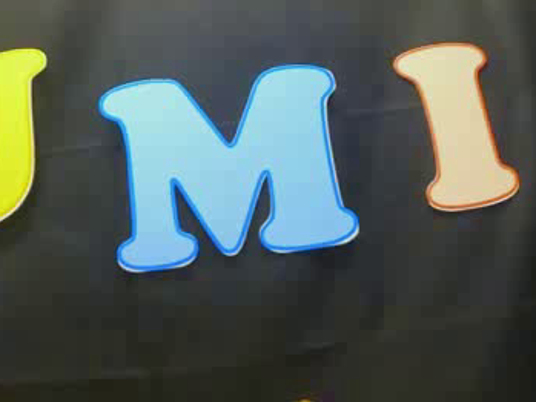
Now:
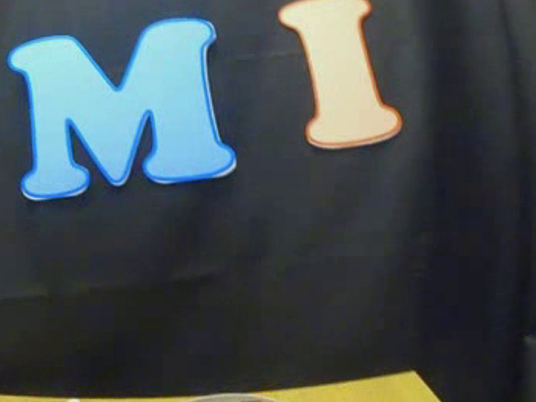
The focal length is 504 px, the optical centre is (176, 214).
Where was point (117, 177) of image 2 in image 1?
[230, 246]
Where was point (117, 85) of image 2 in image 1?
[229, 140]
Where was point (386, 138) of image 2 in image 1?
[503, 200]
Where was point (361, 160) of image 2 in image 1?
[478, 223]
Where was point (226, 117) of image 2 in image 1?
[348, 178]
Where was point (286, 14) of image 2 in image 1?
[402, 63]
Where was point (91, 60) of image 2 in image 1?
[198, 110]
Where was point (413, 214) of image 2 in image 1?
[525, 277]
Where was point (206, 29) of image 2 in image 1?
[325, 79]
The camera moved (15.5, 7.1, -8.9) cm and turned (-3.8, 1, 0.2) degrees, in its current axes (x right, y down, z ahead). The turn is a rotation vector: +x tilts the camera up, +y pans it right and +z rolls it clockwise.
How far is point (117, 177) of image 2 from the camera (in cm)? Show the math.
Match in image 1: (230, 246)
Lens distortion: too large to triangulate
Depth ≈ 78.9 cm
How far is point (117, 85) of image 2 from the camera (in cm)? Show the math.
Match in image 1: (229, 140)
Lens distortion: too large to triangulate
Depth ≈ 78.2 cm
